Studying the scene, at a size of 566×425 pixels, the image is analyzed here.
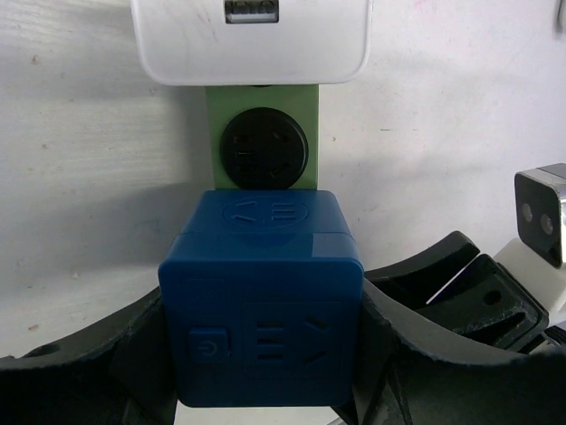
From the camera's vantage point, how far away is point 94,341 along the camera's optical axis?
7.7cm

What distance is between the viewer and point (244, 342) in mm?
105

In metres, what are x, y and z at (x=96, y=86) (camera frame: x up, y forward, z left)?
(0.050, 0.141, 0.075)

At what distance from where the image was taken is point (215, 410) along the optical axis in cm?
23.8

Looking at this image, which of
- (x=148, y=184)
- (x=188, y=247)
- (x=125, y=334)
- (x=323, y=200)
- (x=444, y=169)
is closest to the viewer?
(x=125, y=334)

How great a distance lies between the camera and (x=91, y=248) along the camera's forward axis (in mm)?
160

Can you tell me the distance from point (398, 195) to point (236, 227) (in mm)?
195

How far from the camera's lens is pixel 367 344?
0.322 feet

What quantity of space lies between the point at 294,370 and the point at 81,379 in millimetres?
65

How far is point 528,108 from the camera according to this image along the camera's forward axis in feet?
1.18

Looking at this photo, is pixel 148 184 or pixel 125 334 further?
pixel 148 184

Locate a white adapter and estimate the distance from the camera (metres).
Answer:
(253,34), 0.103 metres

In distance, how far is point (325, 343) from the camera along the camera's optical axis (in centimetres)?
10.7

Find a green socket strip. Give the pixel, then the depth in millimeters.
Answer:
(219,102), 139 millimeters

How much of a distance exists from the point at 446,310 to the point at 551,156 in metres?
0.40

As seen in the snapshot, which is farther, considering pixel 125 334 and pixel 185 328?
pixel 185 328

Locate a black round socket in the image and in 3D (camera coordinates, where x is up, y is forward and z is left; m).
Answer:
(262, 149), at (0.025, 0.144, 0.008)

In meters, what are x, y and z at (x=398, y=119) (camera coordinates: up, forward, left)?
(0.066, 0.249, -0.082)

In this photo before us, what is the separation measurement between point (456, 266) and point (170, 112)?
0.559ft

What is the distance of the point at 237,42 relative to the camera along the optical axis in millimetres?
103

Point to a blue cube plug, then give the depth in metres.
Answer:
(262, 297), 0.100 metres
